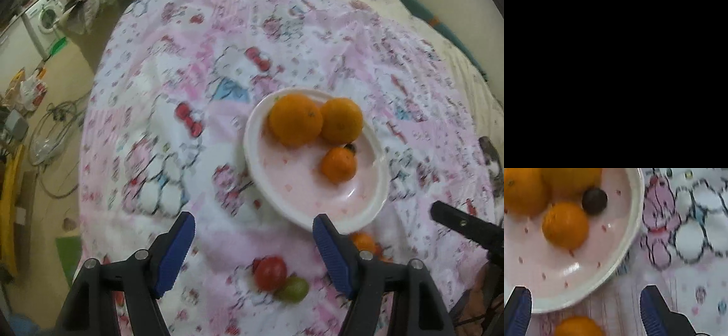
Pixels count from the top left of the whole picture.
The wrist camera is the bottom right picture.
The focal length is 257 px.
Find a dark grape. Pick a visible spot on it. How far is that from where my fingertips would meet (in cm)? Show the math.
Where the fingertips would meet: pixel (587, 298), depth ~ 12.9 cm
Dark grape: pixel (594, 201), depth ~ 23.6 cm
Ahead = object depth - fingertip depth = 23.6 - 12.9 = 10.7 cm
Right of the fingertips ~ 0.7 cm
Down from the fingertips ~ -6.1 cm
Distance = sqrt(ahead**2 + right**2 + down**2) = sqrt(10.7**2 + 0.7**2 + (-6.1)**2) = 12.3 cm
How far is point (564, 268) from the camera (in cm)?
24.4
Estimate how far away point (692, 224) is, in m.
0.180
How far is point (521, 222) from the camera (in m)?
0.295
